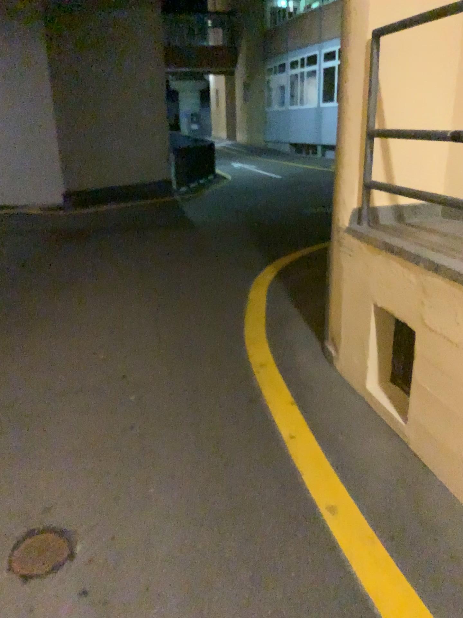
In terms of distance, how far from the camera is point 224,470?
7.50ft

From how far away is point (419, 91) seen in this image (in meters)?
2.71

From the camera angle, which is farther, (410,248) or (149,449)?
(149,449)

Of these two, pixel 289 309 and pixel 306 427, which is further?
pixel 289 309

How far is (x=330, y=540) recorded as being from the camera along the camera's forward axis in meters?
1.89

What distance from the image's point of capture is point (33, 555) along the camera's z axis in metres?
1.86

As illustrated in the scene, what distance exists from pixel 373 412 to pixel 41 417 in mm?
1731

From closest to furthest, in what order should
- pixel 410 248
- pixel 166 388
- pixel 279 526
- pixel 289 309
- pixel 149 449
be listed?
pixel 279 526 → pixel 410 248 → pixel 149 449 → pixel 166 388 → pixel 289 309

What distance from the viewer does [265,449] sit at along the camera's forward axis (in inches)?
95.6

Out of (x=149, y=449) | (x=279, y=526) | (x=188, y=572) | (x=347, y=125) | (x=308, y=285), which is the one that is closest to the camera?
(x=188, y=572)

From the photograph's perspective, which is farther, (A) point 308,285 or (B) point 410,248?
(A) point 308,285

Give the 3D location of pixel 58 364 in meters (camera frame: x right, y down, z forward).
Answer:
(-1.09, 0.39, 3.30)

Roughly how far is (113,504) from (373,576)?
1018mm

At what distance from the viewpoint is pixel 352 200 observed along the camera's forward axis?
111 inches

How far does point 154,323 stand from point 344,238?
1.68m

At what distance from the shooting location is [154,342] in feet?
11.8

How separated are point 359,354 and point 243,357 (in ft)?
2.55

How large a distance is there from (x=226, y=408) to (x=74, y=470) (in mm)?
842

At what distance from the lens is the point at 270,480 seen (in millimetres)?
2215

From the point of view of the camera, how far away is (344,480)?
2199 millimetres

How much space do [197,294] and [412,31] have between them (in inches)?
102

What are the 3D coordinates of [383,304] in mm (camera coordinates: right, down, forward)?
(745, 10, 2533)

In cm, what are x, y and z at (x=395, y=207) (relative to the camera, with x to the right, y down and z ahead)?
(89, -51, 281)
